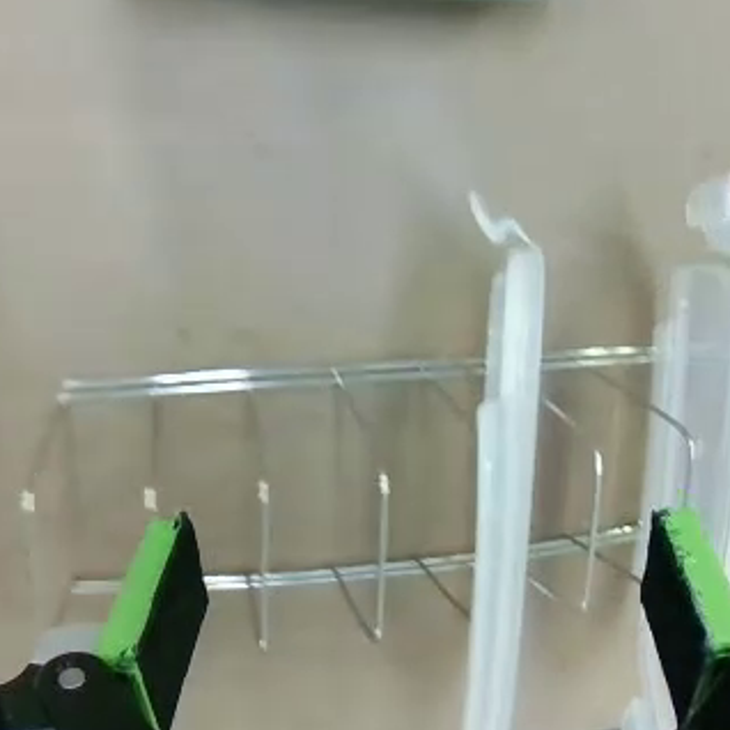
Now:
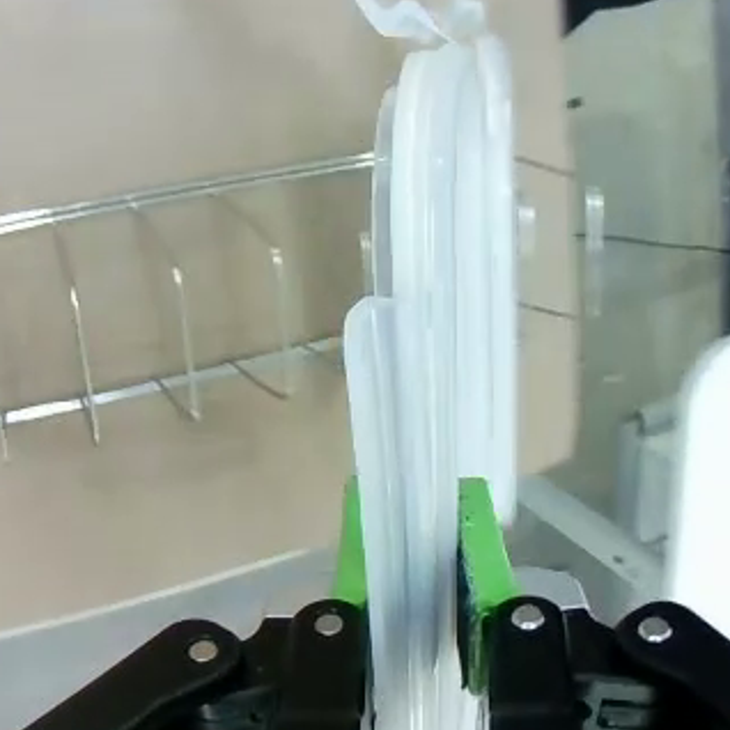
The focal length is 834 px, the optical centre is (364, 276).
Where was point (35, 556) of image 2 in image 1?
out of view
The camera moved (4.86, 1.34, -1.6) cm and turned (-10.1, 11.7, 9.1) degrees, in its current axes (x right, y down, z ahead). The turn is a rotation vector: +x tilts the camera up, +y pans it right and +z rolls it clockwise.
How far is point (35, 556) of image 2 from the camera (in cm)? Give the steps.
Match in image 1: out of view, so can't triangulate
Depth by eye ~ 38.1 cm
